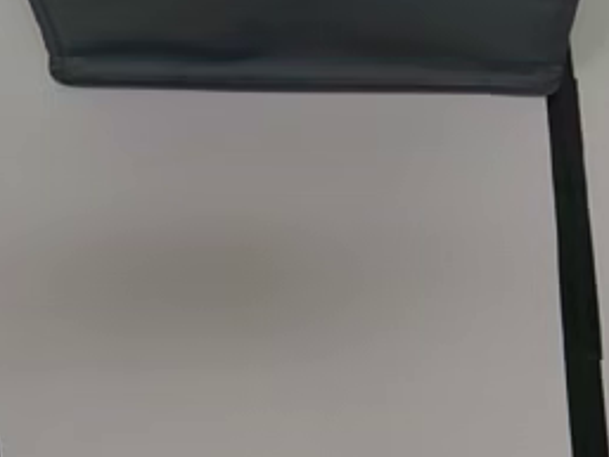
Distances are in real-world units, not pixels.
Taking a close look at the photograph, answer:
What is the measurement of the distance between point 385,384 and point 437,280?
0.211ft

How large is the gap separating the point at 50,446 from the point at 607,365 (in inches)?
10.87

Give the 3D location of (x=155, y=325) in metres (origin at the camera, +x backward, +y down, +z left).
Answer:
(-0.479, 0.050, 0.075)

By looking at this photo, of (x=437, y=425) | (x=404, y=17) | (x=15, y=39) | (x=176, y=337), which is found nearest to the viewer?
(x=437, y=425)

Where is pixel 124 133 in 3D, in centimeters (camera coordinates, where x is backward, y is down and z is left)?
(-54.2, -5.2, 10.0)

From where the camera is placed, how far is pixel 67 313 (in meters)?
0.48

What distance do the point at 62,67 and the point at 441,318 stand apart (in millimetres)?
261

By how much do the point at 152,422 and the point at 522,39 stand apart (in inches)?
11.29

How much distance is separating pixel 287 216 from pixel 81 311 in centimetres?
11.8

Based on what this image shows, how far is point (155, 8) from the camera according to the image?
511 mm

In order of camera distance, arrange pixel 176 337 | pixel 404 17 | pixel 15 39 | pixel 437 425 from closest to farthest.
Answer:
1. pixel 437 425
2. pixel 176 337
3. pixel 404 17
4. pixel 15 39

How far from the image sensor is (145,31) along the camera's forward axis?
0.53 metres

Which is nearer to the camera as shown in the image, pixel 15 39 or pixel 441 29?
pixel 441 29

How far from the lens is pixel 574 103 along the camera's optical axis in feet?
1.76

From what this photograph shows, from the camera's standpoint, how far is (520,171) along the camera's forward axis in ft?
1.69

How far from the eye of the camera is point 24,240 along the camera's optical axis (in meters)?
0.51

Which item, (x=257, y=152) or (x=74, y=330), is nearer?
(x=74, y=330)

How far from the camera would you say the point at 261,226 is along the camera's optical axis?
50.6 centimetres

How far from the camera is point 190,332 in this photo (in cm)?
47.6

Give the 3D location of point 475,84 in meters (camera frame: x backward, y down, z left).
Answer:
(-0.540, -0.082, -0.098)

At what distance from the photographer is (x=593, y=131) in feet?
1.73

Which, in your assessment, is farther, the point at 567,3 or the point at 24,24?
the point at 24,24

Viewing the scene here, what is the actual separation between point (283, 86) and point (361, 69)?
0.05 meters
